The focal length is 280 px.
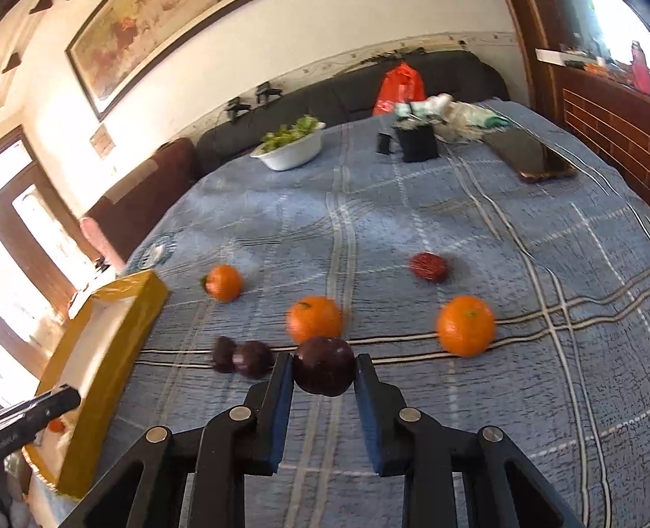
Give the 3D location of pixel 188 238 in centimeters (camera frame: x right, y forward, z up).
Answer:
(-22.8, 42.6, 4.7)

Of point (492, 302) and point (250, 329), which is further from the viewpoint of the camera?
point (250, 329)

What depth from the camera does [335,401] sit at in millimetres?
156

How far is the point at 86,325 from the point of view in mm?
360

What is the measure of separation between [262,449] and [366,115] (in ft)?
4.874

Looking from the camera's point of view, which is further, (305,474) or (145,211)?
(145,211)

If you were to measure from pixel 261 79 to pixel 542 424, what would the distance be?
1.899 m

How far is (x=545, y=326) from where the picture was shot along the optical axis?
129 millimetres

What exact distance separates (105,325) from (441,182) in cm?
53.0

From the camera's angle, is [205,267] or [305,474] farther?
[205,267]

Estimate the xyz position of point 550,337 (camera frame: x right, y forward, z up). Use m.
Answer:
(0.136, 0.122, -0.040)

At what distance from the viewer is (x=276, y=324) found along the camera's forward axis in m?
0.225

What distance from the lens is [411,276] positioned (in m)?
0.210

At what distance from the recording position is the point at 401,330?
17.8cm

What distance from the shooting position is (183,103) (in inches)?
61.28

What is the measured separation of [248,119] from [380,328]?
1.624 metres

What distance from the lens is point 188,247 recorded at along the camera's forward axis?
41.3 centimetres

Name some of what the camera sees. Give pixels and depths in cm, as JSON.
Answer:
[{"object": "dark round plum", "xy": [325, 365], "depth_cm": 10.7}]
